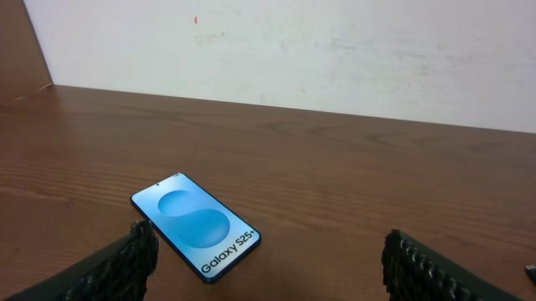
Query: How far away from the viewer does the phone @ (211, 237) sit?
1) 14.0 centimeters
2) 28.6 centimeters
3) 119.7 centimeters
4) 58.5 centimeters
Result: 2)
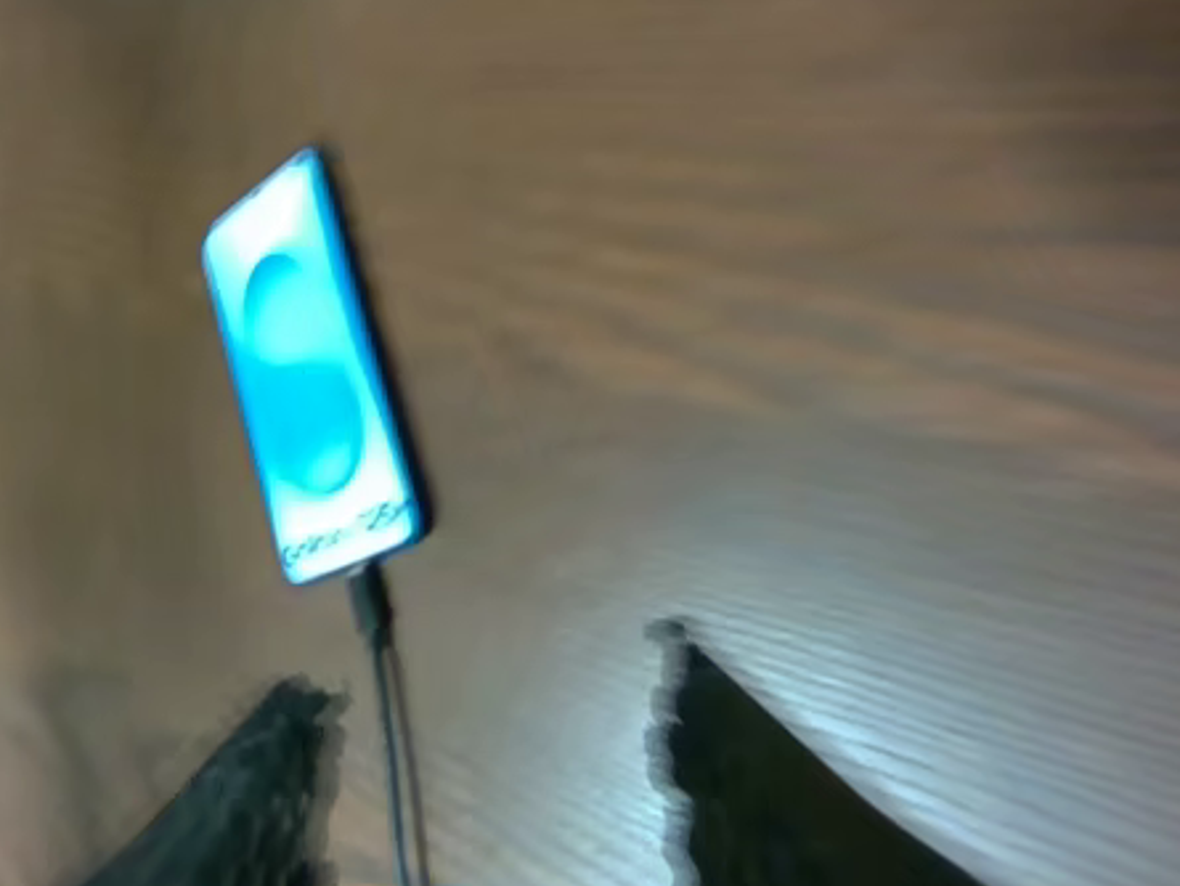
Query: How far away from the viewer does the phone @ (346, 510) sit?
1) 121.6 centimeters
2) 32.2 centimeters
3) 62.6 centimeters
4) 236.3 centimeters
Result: 2)
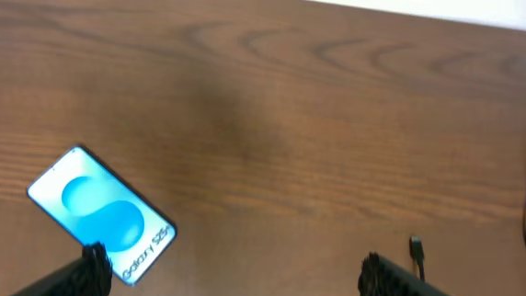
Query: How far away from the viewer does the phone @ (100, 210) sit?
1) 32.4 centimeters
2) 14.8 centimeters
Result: 1)
